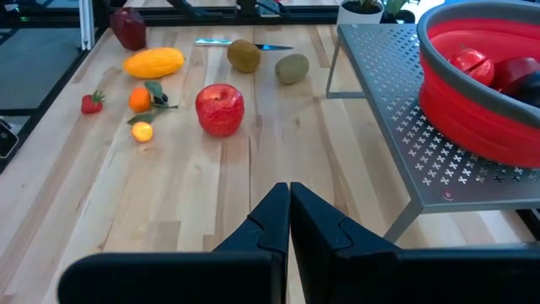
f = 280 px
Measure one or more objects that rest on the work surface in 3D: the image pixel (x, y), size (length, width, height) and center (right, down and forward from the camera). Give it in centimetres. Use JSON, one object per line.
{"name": "orange tangerine", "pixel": [143, 132], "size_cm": [3.0, 2.4, 2.7], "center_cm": [-19.9, -2.6, 42.8]}

